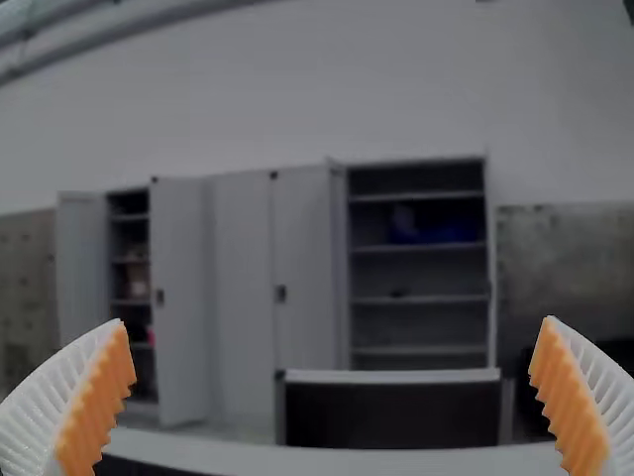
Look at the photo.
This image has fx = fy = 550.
Quick one: depth of pixel [602, 131]? (in feet) No need to be exact.
Answer:
Approximately 11 ft.
What distance is there between pixel [545, 250] and pixel [591, 76]? (in feet) No need to be exact.
Answer:
roughly 5 ft
what is distance of pixel [13, 124] to the camera
(in feet) No need to be exact.
Answer:
Pixel [13, 124] sits about 14 ft away.
Along the viewing direction, how far away is pixel [276, 150]? (in feet) No need to be exact.
Answer:
Pixel [276, 150] sits about 13 ft away.
What's the distance from my viewpoint to pixel [249, 114]? (in feet) No need to be exact.
Answer:
Its depth is about 13 ft.
From this vantage point, how far off is pixel [545, 250]? (in feet) No need to be exact.
Answer:
About 12 ft from the camera.
What's the camera depth reading for pixel [591, 76]? (in feet) No need to be exact.
Answer:
It's 11 ft away.
what depth is pixel [163, 297] at
(in feet) No need to be exact.
Answer:
Maybe 12 ft.
